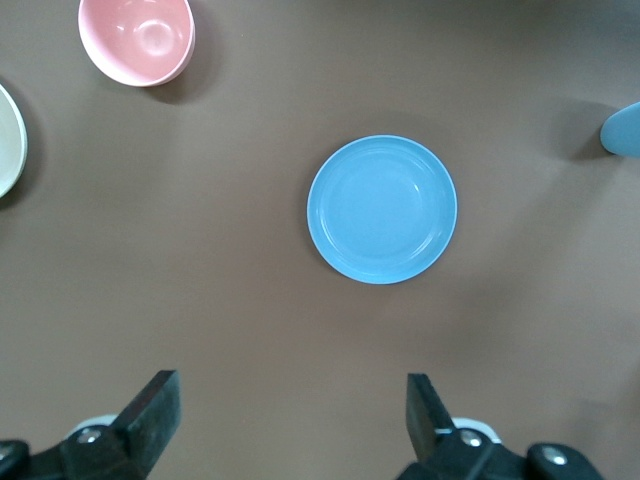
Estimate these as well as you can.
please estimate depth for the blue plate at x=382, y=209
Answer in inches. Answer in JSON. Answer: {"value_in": 21.0}
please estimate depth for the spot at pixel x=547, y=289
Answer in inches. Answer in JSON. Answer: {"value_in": 21.7}
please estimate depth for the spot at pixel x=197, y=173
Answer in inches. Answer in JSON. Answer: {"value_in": 21.1}
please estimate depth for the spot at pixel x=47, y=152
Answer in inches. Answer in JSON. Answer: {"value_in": 21.0}
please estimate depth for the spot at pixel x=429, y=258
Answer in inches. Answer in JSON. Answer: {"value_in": 21.0}
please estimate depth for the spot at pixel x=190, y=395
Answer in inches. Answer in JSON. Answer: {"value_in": 23.3}
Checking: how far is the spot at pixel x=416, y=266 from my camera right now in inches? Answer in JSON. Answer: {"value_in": 21.2}
